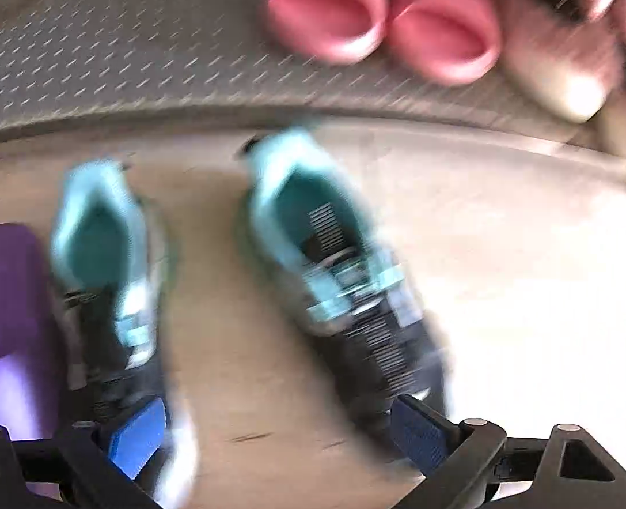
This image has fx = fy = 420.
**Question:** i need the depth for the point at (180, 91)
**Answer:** 11.1 inches

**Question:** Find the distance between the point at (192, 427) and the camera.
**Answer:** 10.4 inches

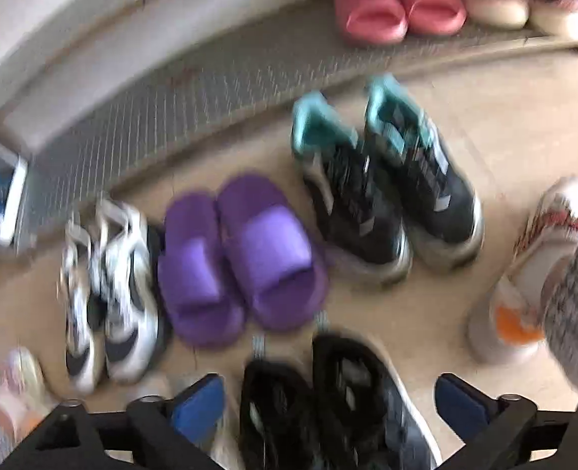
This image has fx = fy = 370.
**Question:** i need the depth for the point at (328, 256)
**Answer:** 17.6 inches

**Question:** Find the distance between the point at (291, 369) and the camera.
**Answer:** 13.6 inches

